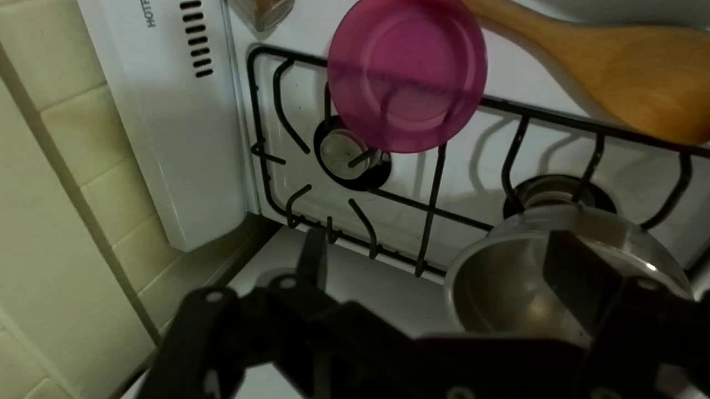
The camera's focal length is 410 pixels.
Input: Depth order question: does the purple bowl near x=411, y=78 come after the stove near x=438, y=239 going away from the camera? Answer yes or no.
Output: No.
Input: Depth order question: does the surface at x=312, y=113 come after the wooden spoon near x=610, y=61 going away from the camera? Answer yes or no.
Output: Yes.
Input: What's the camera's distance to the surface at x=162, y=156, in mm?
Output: Approximately 441 millimeters.
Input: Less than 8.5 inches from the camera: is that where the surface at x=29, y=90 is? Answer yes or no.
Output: No.
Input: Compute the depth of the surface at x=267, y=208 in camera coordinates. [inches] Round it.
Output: Approximately 22 inches.
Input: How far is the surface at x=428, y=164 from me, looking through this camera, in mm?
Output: Approximately 405 millimeters.
